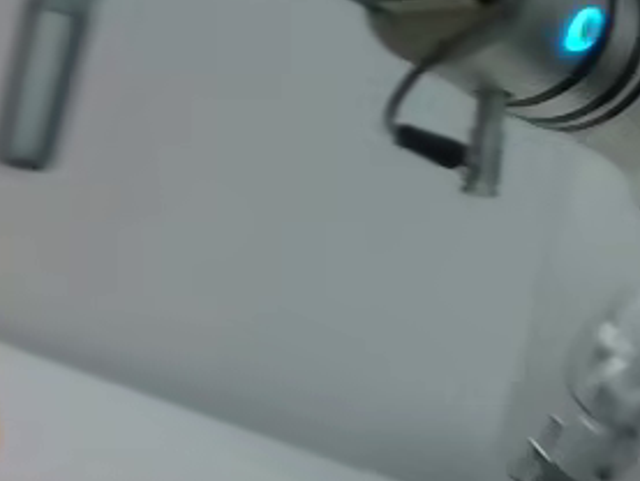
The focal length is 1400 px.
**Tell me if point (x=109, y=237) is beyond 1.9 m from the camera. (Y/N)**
N

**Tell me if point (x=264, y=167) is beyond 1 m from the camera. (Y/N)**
N

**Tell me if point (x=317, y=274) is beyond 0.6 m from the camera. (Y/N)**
Y

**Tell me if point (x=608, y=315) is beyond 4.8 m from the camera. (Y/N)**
N

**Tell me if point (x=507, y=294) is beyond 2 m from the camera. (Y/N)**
N

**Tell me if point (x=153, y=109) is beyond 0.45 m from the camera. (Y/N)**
Y

